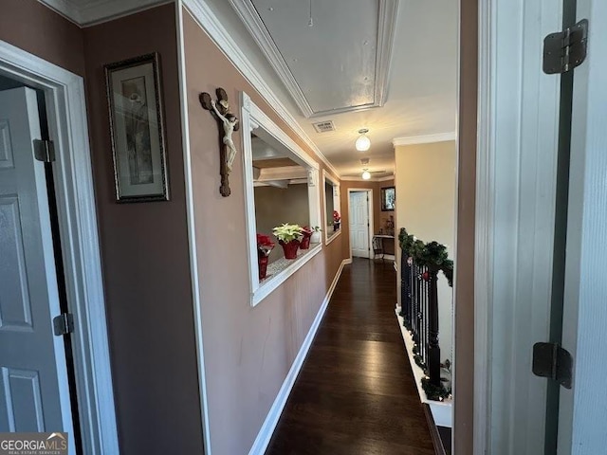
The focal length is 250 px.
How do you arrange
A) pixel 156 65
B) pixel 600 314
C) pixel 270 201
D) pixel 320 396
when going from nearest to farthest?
pixel 600 314 → pixel 156 65 → pixel 320 396 → pixel 270 201

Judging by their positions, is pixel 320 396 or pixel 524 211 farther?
pixel 320 396

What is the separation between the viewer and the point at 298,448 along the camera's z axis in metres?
1.63

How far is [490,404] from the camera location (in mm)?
703

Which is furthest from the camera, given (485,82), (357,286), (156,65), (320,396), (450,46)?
(357,286)

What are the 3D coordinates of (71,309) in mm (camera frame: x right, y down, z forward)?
(-1012, 358, 1096)

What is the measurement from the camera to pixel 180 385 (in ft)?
3.65

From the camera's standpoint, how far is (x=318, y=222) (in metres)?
3.85

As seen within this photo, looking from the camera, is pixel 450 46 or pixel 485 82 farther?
pixel 450 46

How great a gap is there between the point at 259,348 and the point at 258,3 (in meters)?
1.88

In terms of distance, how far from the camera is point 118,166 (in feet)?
3.60

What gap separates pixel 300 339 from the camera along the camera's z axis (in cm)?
262

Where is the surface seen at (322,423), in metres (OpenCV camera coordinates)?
(0.14, 1.42, 1.82)

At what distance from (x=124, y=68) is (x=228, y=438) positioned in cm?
178

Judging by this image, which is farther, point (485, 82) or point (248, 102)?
point (248, 102)

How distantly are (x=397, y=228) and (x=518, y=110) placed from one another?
314 centimetres

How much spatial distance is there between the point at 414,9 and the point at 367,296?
400cm

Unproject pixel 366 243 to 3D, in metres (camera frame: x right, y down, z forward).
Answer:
(1.99, 0.49, 7.91)

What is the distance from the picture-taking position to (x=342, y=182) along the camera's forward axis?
7078 mm

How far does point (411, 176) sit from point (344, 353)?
8.05 ft

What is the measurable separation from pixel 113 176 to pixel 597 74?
1.57 m

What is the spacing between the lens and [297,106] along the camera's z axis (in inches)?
86.5

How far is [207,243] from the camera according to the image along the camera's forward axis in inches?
45.1
